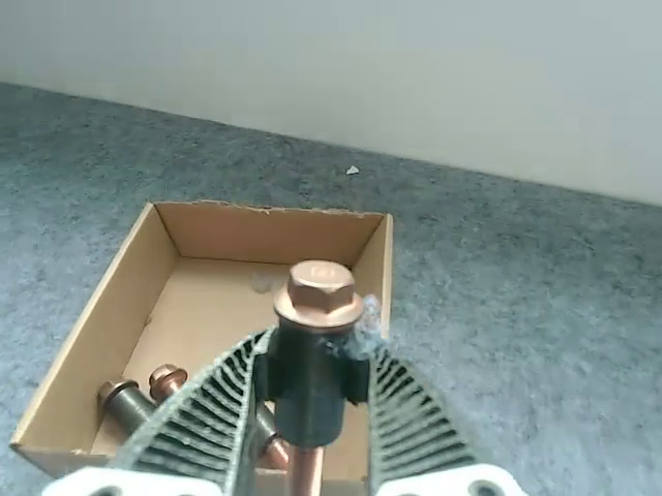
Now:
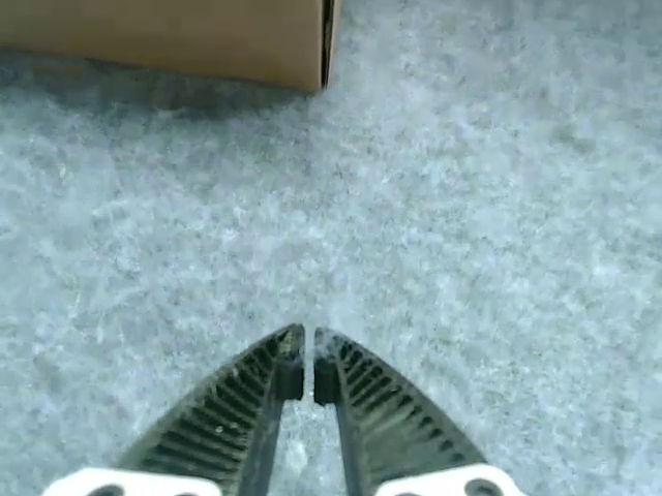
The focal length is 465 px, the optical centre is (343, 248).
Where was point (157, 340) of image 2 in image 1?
out of view
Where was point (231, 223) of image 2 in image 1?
out of view
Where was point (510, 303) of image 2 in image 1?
out of view
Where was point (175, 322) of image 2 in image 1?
out of view
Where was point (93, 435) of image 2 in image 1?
out of view
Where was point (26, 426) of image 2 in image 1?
out of view
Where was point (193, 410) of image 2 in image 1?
on the gripper
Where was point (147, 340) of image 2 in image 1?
out of view
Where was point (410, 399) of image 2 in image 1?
on the gripper
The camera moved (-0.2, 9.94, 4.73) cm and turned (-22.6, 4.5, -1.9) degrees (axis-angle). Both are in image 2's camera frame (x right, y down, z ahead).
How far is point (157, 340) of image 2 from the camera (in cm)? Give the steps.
Match in image 1: out of view, so can't triangulate
Estimated depth ≈ 15.7 cm
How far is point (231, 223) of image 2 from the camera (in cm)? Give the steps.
Match in image 1: out of view, so can't triangulate
Estimated depth ≈ 17.4 cm
